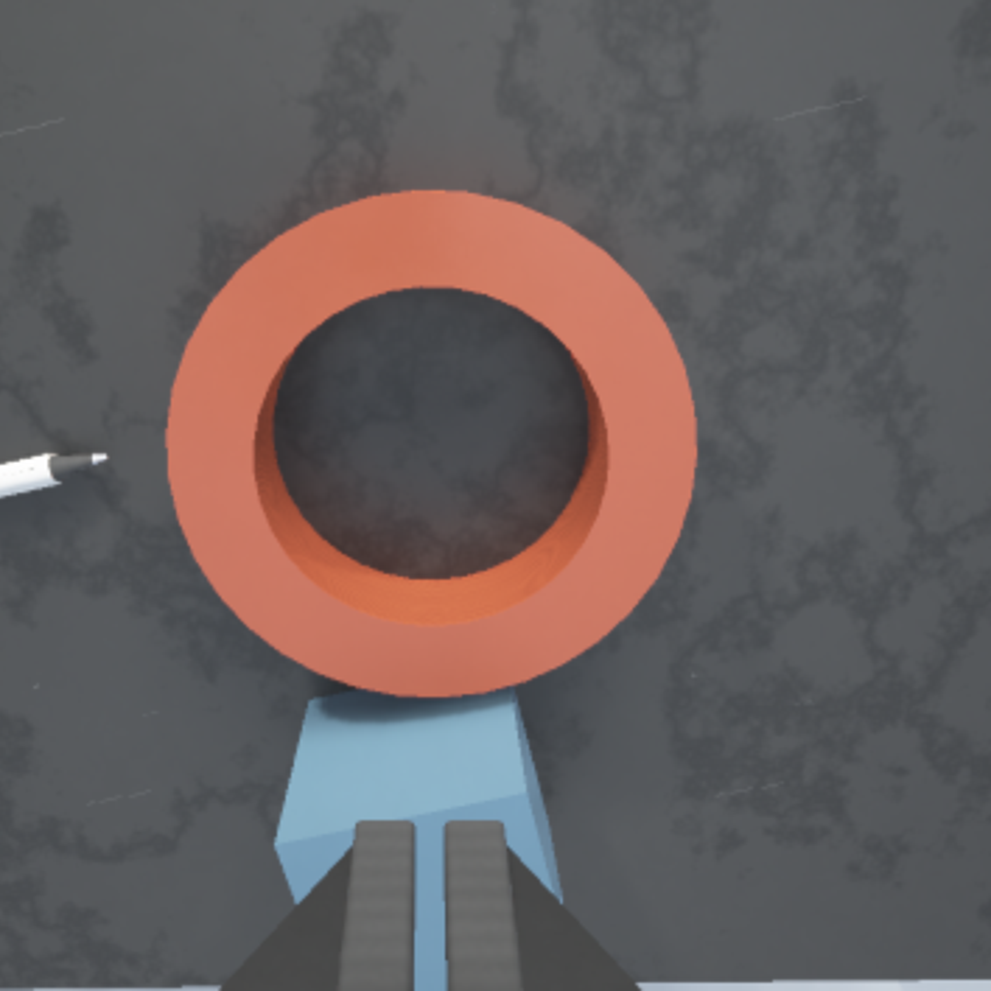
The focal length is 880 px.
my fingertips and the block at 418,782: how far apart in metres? 0.105
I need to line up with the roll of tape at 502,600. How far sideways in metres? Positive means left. -0.017
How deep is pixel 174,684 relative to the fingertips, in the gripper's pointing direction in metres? 0.131
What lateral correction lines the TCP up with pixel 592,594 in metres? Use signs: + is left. -0.037
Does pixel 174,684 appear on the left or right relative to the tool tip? left
